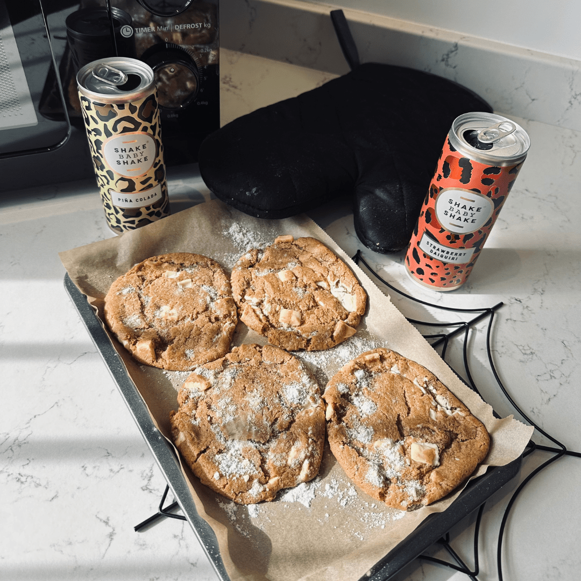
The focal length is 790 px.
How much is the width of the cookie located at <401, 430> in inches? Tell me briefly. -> 3.3 inches, roughly.
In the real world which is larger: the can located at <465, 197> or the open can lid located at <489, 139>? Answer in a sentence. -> That's the can.
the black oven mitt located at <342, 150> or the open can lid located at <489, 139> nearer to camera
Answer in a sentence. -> It looks like the open can lid is nearer.
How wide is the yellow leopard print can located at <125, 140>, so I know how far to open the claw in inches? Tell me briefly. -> Around 2.0 inches across.
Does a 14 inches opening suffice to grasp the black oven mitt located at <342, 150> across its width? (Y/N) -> Y
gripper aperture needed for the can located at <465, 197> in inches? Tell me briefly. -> 2.0 inches or so.
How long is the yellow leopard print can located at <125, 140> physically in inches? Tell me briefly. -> Around 4.6 inches, longest side.
